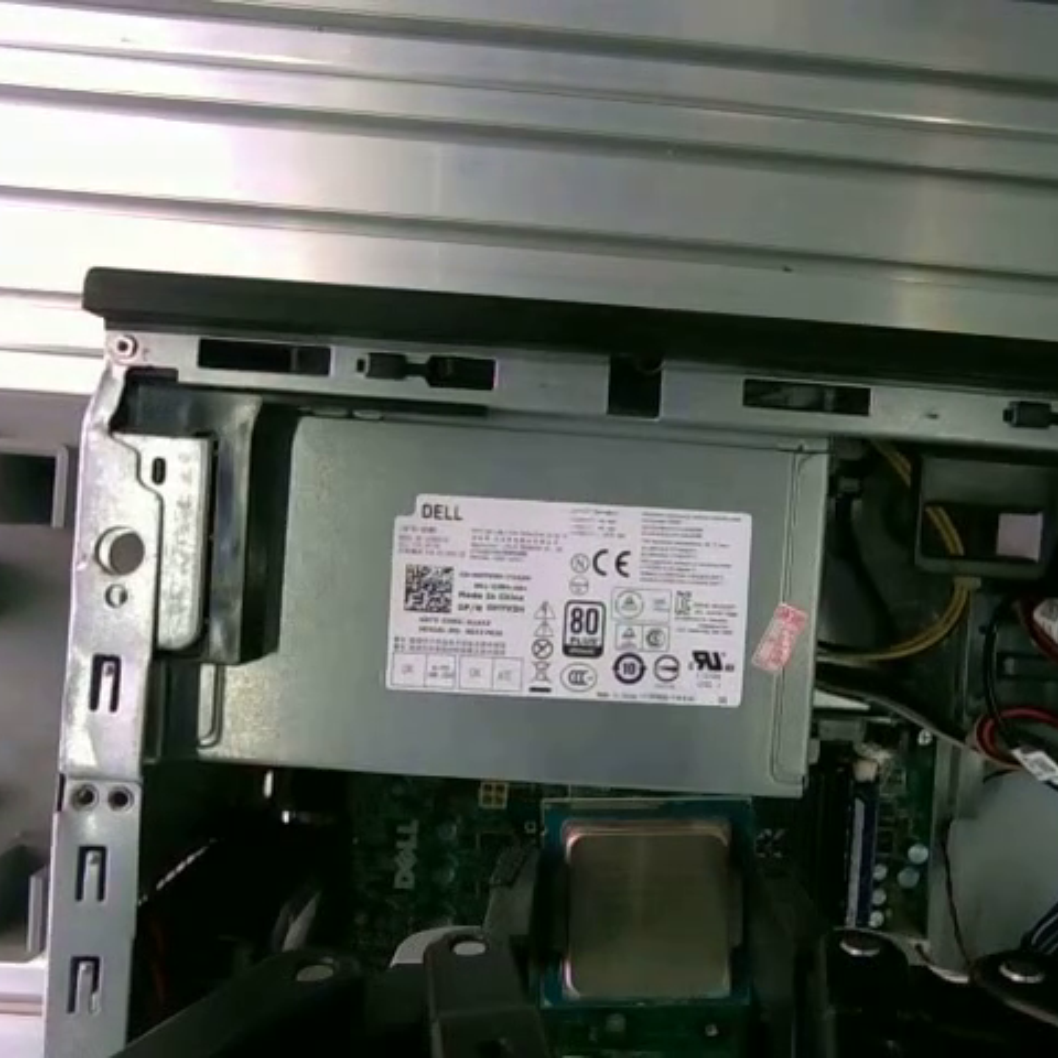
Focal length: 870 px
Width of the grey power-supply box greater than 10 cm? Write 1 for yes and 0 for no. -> 0
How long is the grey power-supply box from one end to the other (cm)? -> 11.4 cm.
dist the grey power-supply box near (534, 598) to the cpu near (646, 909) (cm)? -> 6.8 cm.
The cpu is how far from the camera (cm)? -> 15.1 cm.
